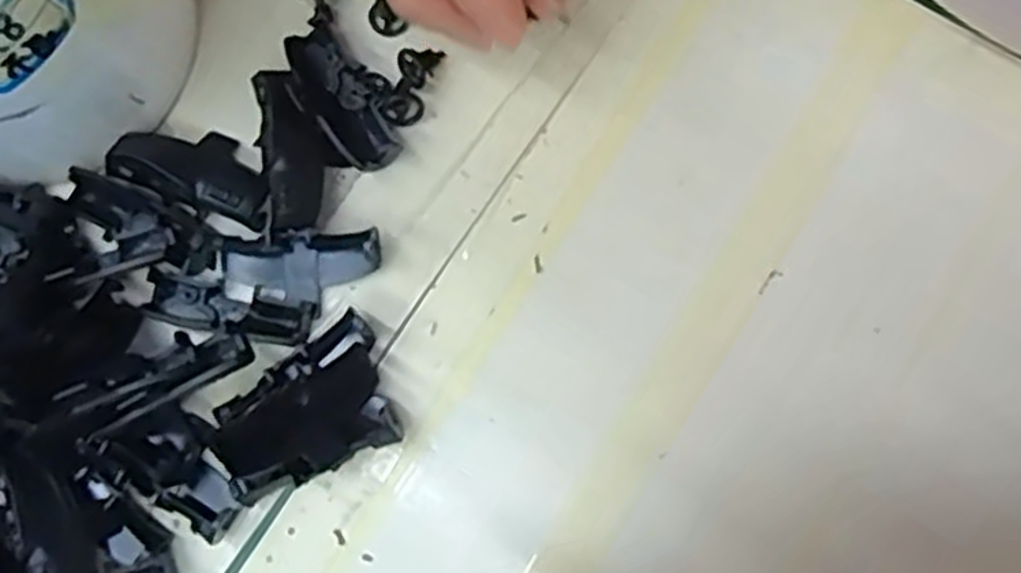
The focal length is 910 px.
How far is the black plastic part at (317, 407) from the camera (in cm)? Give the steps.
Opposite edges: (210, 446), (378, 373)
Actual size ≈ 4.5 cm
Size in the image = √((378 − 210)² + (446 − 373)²) = 183 px
Distance = focal length × actual size ÷ size in the image = 910 × 4.5 ÷ 183 = 22.4 cm
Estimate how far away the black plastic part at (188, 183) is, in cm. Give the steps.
Opposite edges: (107, 152), (266, 215)
Actual size ≈ 4.4 cm
Size in the image = √((266 − 107)² + (215 − 152)²) = 171 px
Distance = focal length × actual size ÷ size in the image = 910 × 4.4 ÷ 171 = 23.4 cm
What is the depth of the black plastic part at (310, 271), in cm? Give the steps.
Opposite edges: (222, 271), (380, 263)
Actual size ≈ 4.0 cm
Size in the image = √((380 − 222)² + (271 − 263)²) = 158 px
Distance = focal length × actual size ÷ size in the image = 910 × 4.0 ÷ 158 = 23.0 cm
